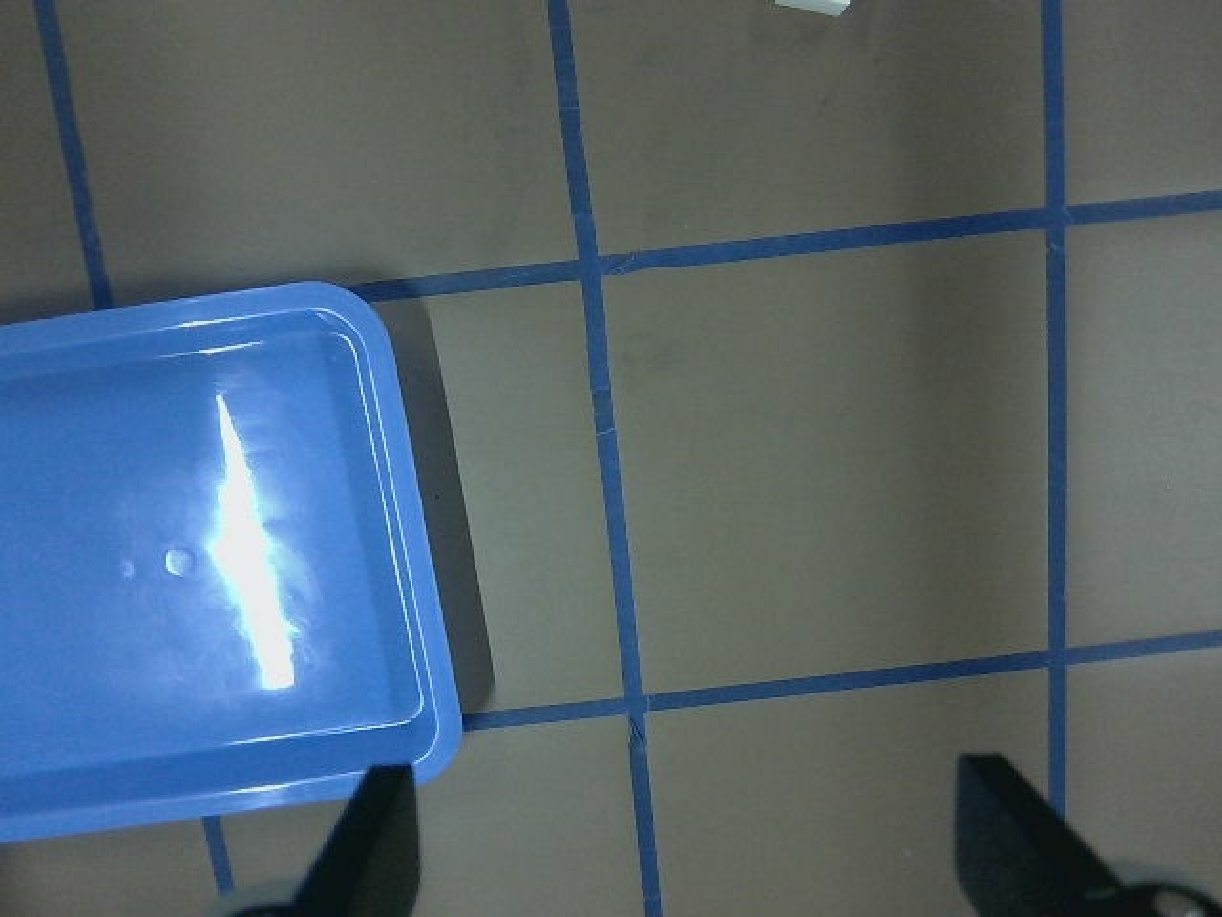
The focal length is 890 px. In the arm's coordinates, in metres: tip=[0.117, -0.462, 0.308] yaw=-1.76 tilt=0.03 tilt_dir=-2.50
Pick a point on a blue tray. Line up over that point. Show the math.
Blue tray: at (222, 631)
Where the gripper would land: (627, 491)
Offset right in the image ≈ -0.221 m
Offset up in the image ≈ -0.071 m
Image right, in the arm's axes = (cos(yaw), sin(yaw)) = (cos(-1.76), sin(-1.76)) = (-0.188, -0.982)
Image up, in the arm's axes = (-sin(yaw), cos(yaw)) = (0.982, -0.188)
Move = offset right × image right + offset up × image up = -0.221 × (-0.188, -0.982) + (-0.071) × (0.982, -0.188) = (-0.028, 0.230) m
Target = tip + move = (0.117, -0.462) + (-0.028, 0.230) = (0.089, -0.232) m
Distance to move = √((-0.028)² + 0.230²) = 0.232 m
Lined up to begin with (within 0.02 m)? 0.232 ≥ 0.02, so no
